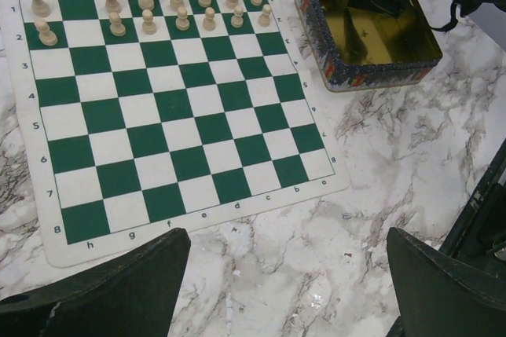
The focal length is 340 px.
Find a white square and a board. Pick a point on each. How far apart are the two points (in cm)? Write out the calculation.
White square: at (78, 188), depth: about 33.9 cm
Board: at (178, 139), depth: about 38.6 cm
Gap across the image: about 10.1 cm
Depth gap = 38.6 - 33.9 = 4.7 cm
Total distance = sqrt(gap across the image^2 + depth gap^2) = sqrt(10.1^2 + 4.7^2) = 11.1 cm
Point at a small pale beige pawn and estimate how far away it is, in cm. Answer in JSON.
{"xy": [181, 23], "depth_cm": 42.9}
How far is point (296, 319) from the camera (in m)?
0.366
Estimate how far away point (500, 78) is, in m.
0.600
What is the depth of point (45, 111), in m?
0.352
